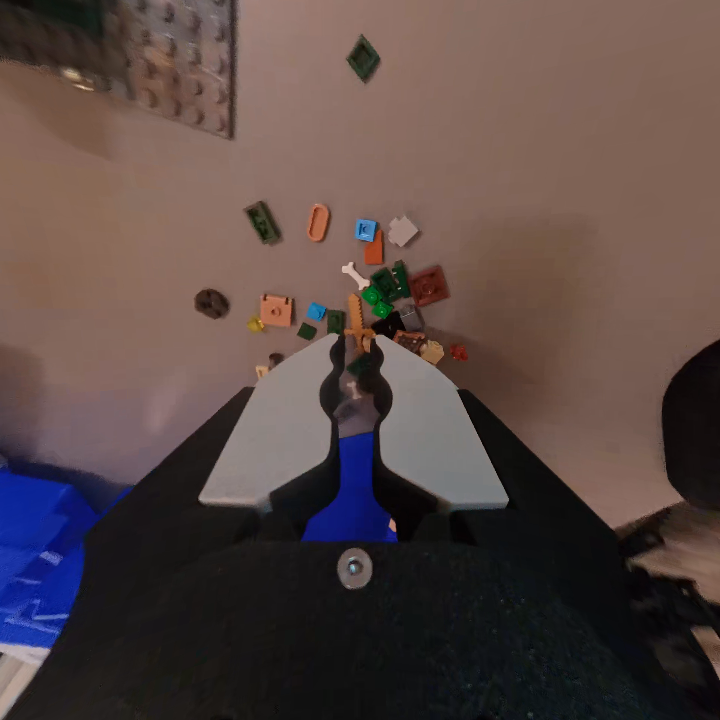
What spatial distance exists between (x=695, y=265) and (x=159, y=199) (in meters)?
0.236

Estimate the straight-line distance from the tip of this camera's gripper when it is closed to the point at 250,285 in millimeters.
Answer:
63

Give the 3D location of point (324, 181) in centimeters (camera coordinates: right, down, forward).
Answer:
(-1.4, -7.3, 12.3)

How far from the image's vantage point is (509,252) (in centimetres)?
13.5

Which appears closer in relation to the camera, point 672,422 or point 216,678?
point 216,678

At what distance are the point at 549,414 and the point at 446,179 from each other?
6.25 inches

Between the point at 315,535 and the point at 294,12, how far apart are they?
0.713 feet

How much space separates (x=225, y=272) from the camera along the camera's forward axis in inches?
5.94

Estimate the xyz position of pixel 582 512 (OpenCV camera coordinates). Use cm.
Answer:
(4.6, 3.1, 6.2)

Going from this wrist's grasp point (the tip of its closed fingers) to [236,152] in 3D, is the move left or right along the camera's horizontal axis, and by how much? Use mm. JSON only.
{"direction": "left", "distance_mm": 47}

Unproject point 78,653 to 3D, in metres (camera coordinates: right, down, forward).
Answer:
(-0.040, 0.041, 0.043)

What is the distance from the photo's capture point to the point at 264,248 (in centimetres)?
14.2

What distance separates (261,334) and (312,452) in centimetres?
11.5

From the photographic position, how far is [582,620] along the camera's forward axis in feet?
0.153

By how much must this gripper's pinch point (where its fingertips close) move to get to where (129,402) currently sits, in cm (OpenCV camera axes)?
(-16.5, 4.0, 7.4)

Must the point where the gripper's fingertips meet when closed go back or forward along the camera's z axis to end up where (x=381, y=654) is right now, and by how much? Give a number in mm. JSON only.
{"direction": "back", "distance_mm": 103}

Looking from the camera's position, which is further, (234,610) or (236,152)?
(236,152)

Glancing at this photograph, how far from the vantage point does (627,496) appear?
9.82 inches

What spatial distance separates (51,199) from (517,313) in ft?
0.733

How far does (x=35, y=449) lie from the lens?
0.868 ft

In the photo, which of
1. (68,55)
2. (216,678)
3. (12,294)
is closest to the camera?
(216,678)

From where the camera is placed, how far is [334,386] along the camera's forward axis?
0.346ft

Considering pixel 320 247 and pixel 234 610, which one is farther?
pixel 320 247

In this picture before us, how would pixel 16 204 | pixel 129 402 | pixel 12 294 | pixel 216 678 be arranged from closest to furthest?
pixel 216 678
pixel 16 204
pixel 12 294
pixel 129 402

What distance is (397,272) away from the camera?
0.138m

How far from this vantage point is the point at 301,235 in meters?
0.137

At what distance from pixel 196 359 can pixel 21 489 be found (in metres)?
0.222
